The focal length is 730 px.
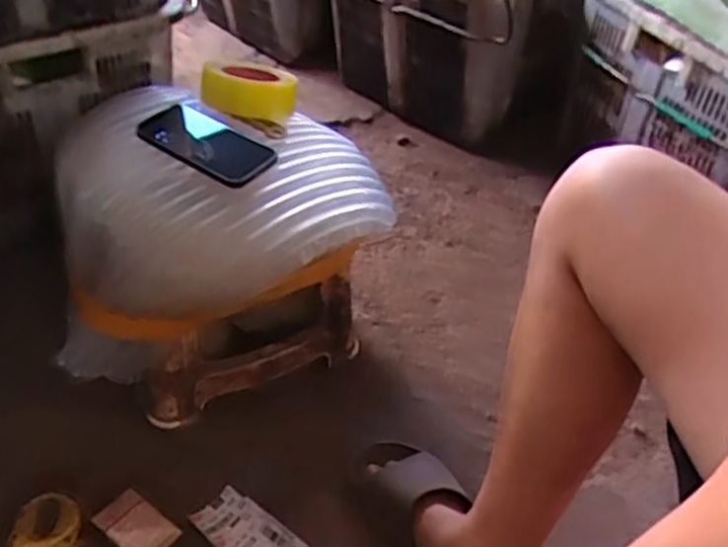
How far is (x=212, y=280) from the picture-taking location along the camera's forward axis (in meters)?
0.856

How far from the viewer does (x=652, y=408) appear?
1015 mm

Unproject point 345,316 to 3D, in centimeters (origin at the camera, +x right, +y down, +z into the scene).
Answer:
(-2.5, 5.9, 100.2)

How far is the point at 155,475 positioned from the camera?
0.972m

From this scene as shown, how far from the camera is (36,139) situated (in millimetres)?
1063

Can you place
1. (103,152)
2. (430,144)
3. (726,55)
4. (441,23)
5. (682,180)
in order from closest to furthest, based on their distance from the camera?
(682,180)
(103,152)
(726,55)
(441,23)
(430,144)

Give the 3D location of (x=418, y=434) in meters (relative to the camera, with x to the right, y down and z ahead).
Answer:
(0.071, 0.209, 0.942)

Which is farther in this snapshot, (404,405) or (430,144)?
(430,144)

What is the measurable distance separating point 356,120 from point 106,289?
929mm

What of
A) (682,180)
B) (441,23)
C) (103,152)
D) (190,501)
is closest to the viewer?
(682,180)

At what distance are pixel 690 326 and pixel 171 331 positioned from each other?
566mm

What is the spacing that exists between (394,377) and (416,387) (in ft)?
0.115

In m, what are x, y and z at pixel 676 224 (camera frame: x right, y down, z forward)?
(0.260, -0.041, 0.604)

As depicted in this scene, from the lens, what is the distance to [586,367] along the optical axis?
653 millimetres

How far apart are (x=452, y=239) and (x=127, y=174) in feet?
2.127

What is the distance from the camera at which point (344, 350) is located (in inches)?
40.35

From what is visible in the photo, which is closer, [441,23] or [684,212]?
[684,212]

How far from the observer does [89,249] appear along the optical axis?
0.813 meters

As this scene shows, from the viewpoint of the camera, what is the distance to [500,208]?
4.627 ft

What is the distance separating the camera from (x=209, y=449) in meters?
0.938

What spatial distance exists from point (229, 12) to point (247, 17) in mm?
62

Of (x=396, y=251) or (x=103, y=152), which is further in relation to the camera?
(x=396, y=251)

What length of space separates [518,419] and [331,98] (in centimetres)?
113.0
